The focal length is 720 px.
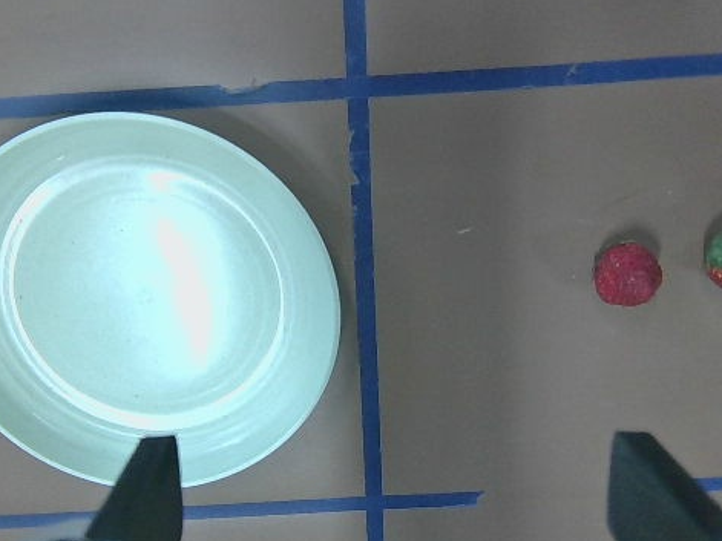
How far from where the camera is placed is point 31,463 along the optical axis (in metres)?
0.400

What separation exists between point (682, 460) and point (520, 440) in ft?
0.314

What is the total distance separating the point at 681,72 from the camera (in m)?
0.336

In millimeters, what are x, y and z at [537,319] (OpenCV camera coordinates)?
(92, 26, 378)

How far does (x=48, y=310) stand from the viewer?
14.17 inches

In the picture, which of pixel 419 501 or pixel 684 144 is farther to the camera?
pixel 419 501

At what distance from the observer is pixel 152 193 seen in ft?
1.119

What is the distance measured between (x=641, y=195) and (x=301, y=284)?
17.3cm

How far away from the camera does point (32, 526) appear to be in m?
0.415

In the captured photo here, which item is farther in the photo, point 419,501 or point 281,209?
point 419,501

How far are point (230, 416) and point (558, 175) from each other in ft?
0.684

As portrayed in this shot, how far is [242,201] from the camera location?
13.38 inches

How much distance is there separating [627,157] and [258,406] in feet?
0.734

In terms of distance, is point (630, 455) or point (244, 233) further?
point (244, 233)

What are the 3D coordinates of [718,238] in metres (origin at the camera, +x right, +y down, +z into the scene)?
(0.172, -0.016, 0.351)

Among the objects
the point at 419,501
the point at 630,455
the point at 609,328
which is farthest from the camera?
the point at 419,501

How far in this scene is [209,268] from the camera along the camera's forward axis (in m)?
0.356

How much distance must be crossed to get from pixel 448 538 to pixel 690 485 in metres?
0.330

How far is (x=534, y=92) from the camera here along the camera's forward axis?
0.337m

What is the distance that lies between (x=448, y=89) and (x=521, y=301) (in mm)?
116

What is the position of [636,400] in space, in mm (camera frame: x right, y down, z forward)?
(152, 72, 398)

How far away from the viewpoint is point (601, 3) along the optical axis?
1.063 ft

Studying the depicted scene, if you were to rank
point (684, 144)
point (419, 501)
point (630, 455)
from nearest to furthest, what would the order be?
point (630, 455)
point (684, 144)
point (419, 501)
